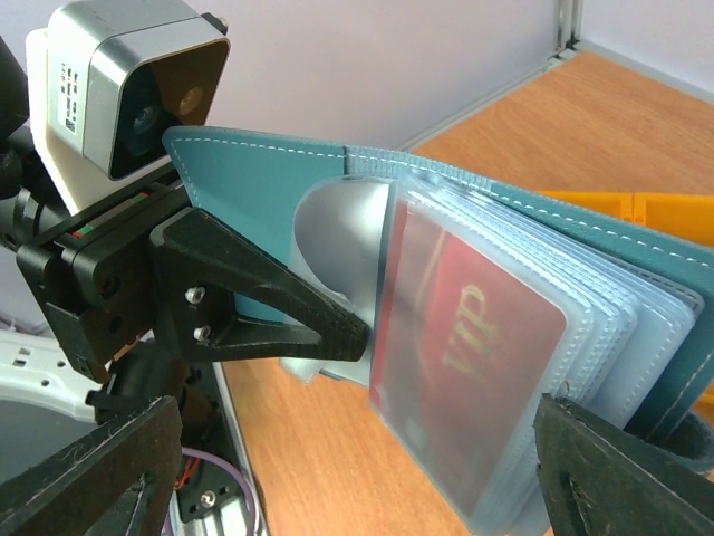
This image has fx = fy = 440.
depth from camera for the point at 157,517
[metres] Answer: 0.082 metres
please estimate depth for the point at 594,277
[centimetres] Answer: 8.6 centimetres
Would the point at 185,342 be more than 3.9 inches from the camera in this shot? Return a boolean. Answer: true
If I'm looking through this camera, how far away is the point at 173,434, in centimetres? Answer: 8.9 centimetres
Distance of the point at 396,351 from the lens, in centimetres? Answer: 13.8 centimetres
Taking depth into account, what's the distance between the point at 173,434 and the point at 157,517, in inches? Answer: 0.6 inches
